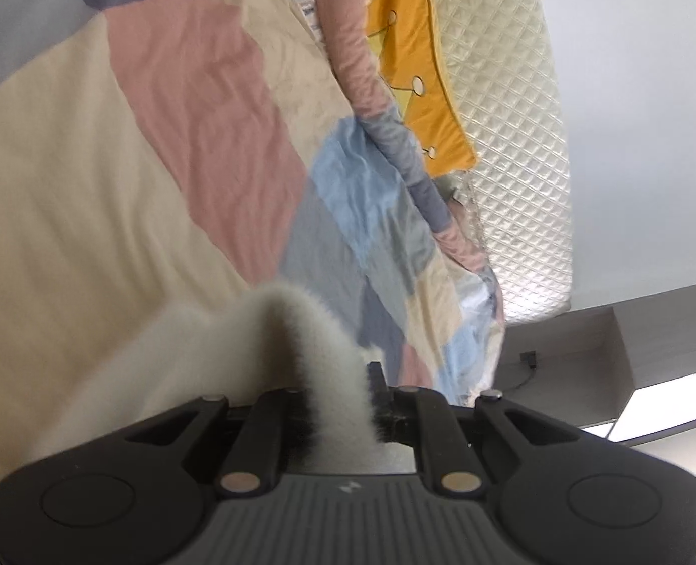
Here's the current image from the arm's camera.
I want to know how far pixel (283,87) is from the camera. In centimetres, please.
~37.0 cm
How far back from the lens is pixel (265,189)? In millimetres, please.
~327 mm
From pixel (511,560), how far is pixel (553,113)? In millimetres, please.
~1250 mm
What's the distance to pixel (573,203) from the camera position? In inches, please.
~51.6 in
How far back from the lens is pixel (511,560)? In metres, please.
~0.040 m
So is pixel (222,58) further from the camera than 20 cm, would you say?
yes
